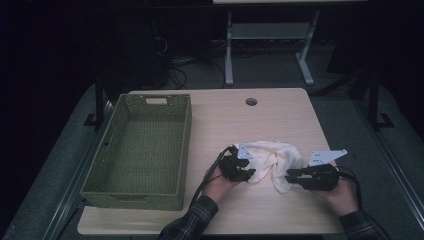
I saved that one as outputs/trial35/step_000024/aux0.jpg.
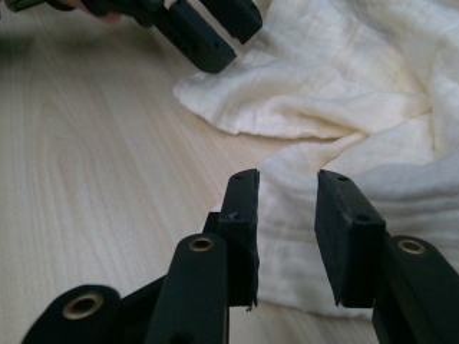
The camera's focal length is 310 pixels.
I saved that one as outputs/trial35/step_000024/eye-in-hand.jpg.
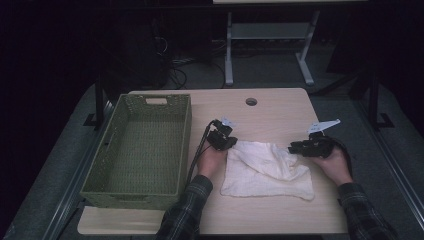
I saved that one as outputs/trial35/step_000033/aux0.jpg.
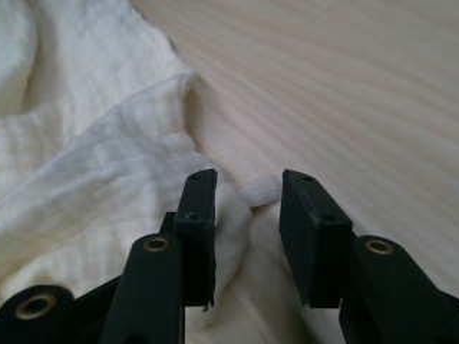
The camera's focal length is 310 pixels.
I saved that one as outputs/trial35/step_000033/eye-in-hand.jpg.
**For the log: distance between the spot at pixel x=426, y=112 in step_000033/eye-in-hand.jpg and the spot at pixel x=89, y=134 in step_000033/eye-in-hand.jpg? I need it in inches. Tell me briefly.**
Looks like 5.4 in.

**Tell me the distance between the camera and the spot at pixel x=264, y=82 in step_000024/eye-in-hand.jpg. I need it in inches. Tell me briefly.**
Around 7.2 in.

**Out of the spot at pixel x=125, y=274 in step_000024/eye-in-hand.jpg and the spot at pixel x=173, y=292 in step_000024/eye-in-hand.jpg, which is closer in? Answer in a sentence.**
It looks like the spot at pixel x=173, y=292 in step_000024/eye-in-hand.jpg is nearer.

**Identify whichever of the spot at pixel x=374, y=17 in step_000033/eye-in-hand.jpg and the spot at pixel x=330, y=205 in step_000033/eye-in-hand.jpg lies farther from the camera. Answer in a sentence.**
The spot at pixel x=374, y=17 in step_000033/eye-in-hand.jpg is the more distant one.

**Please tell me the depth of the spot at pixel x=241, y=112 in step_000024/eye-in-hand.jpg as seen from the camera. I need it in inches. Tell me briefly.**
I'd estimate 7.3 in.

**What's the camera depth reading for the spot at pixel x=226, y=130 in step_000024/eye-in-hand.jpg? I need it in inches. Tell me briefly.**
That's 7.1 in.

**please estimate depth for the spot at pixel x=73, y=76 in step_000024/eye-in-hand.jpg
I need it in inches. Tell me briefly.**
About 9.3 in.

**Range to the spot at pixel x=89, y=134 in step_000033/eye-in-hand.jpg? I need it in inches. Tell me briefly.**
Approximately 4.5 in.

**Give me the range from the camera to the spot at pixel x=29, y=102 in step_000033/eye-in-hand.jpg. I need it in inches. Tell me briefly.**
6.4 in.

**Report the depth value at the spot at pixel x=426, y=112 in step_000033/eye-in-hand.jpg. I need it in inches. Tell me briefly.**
Its depth is about 5.3 in.

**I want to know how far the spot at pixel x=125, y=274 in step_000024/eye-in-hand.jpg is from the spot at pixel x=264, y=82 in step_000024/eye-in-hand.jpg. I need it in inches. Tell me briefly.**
5.0 in or so.

